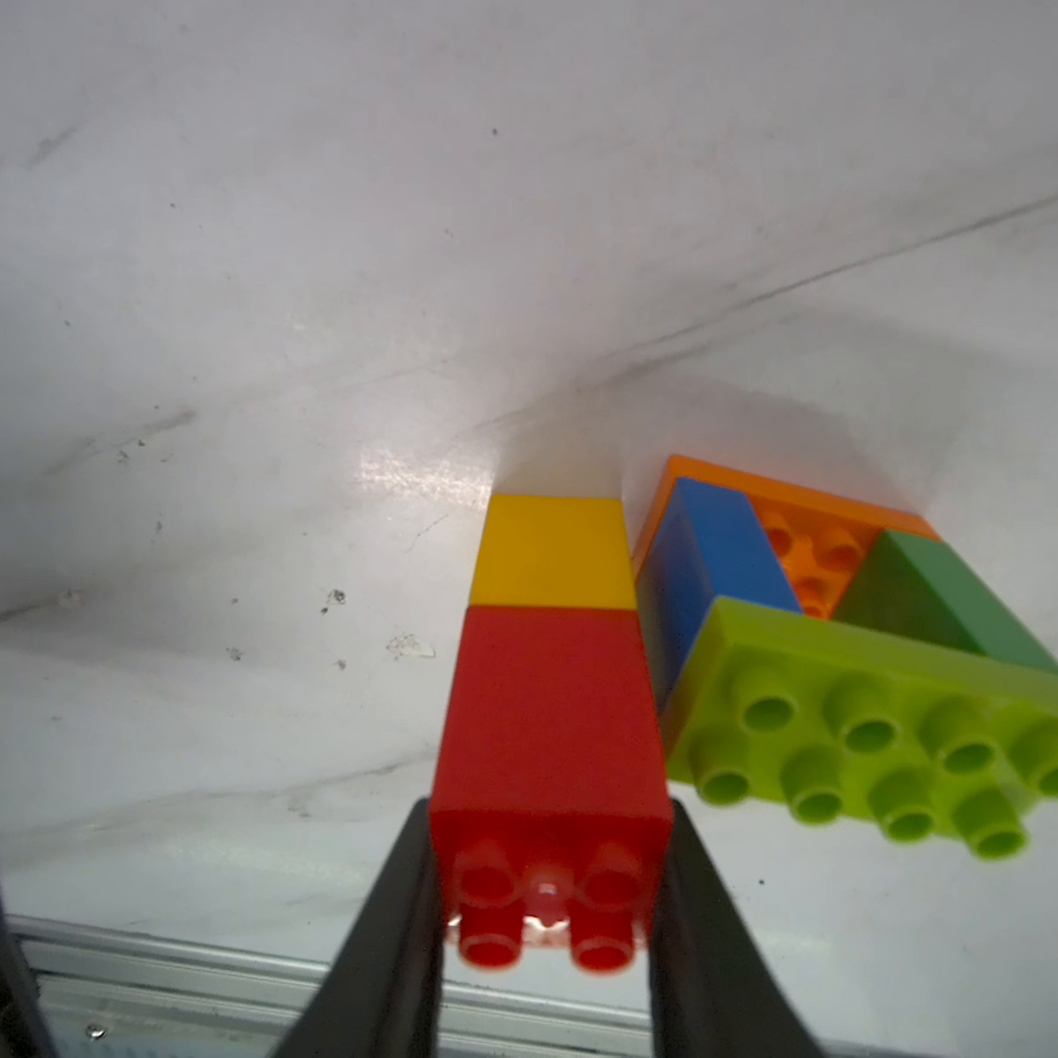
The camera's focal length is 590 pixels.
Which one is deeper in the image, the red brick located at (547,733) or the bench located at (85,274)?

bench

How wide do my fingers need to spread to hold the red brick located at (547,733), in centimetres? Leave out the unit.

3.0

What is the distance between the camera and the yellow brick located at (552,549), in centimetres? Leave out the unit.

12.3

Let me check the distance from the red brick located at (547,733) to the yellow brick located at (552,549). I need it in centimetres. Leave out the unit.

4.4

